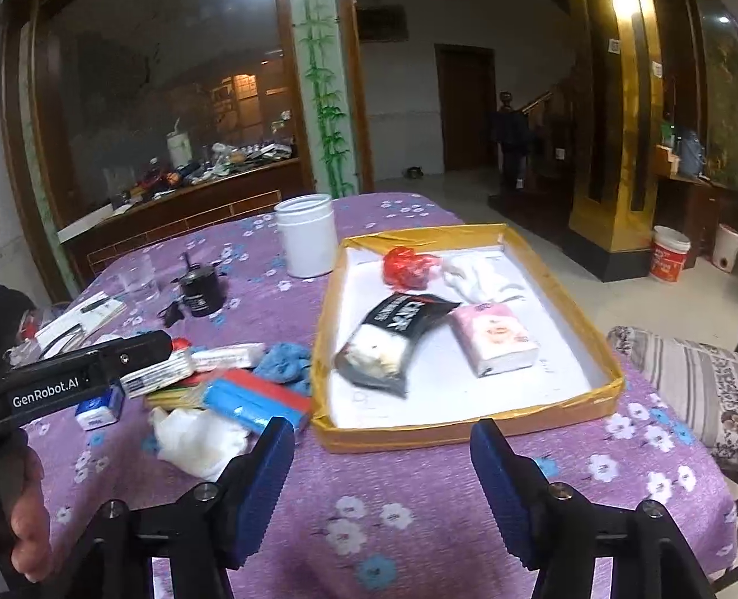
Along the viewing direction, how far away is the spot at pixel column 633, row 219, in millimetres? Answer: Somewhere near 1651 mm.
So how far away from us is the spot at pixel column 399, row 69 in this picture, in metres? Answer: It's 3.92 m away.
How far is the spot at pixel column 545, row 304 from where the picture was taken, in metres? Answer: Estimated at 0.34 m.
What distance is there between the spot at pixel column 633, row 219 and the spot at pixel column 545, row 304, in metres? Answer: Just about 2.03 m.
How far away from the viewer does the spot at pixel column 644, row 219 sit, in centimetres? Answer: I'd say 166 cm.
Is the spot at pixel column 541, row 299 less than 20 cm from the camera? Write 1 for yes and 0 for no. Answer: 0
